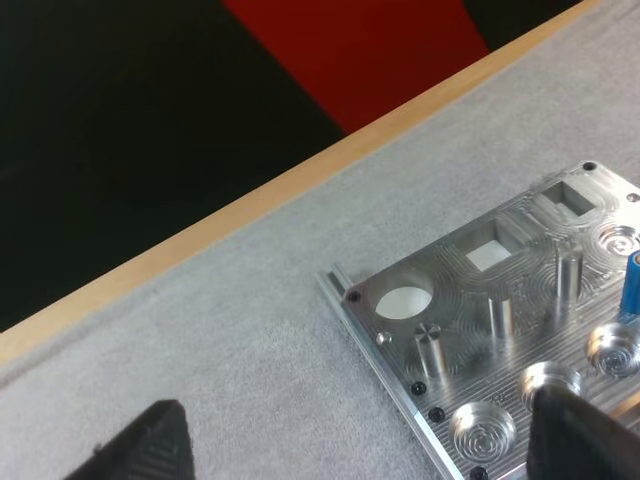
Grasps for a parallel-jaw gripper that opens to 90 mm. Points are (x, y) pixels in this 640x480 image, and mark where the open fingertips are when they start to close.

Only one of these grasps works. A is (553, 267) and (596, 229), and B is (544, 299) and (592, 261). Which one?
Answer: B

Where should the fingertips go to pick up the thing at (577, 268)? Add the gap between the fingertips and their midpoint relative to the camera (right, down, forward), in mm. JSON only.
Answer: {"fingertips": [[537, 277], [597, 281]], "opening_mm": 38, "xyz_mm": [162, 20, 422]}

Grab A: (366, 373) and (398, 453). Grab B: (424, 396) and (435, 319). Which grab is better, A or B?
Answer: B

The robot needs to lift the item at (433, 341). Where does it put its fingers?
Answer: [[404, 361], [461, 349]]

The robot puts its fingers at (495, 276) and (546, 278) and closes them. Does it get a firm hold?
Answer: No

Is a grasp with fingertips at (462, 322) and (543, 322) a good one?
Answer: Yes

